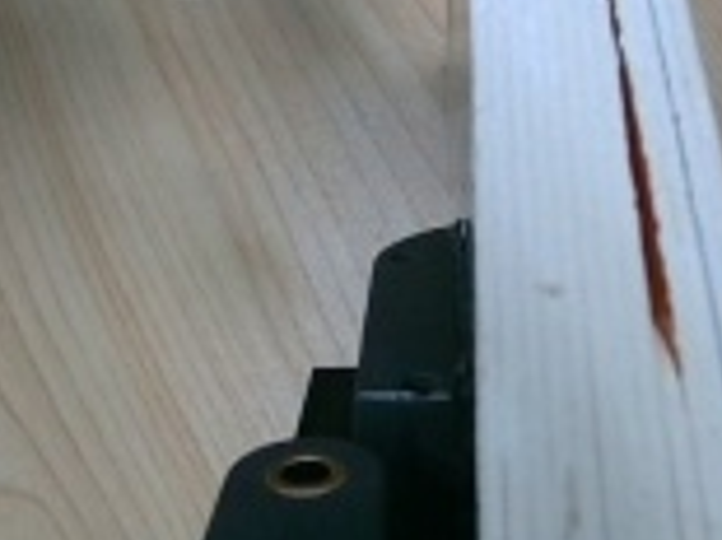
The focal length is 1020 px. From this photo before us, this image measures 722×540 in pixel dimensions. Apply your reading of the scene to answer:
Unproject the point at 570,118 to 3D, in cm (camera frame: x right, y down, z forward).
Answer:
(1.8, -1.3, 8.5)

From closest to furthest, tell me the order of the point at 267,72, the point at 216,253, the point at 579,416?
the point at 579,416 < the point at 216,253 < the point at 267,72

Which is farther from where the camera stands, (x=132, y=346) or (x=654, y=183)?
(x=132, y=346)

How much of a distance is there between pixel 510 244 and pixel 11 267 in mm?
160

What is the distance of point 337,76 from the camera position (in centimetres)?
23.6

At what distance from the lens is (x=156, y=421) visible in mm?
193

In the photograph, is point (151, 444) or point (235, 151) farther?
point (235, 151)

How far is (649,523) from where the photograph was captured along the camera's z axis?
6.2cm

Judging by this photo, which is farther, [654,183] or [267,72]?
[267,72]

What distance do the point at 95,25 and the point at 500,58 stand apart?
0.181m

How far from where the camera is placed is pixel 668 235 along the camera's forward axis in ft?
0.251

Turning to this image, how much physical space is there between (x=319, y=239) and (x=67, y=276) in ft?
0.168

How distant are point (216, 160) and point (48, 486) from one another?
0.253ft

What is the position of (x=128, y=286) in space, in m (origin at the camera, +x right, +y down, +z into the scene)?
(-0.046, 0.003, 0.209)

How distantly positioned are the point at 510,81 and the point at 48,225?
0.500 feet

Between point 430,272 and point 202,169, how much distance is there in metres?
0.132

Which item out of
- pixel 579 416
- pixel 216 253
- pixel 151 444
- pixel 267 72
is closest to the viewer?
pixel 579 416

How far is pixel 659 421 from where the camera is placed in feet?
0.219

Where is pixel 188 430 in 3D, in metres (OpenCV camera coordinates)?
(-0.031, 0.030, 0.191)

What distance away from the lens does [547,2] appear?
0.313ft

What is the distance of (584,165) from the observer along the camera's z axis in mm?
82

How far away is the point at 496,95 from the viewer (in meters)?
0.088

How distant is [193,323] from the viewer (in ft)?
0.667
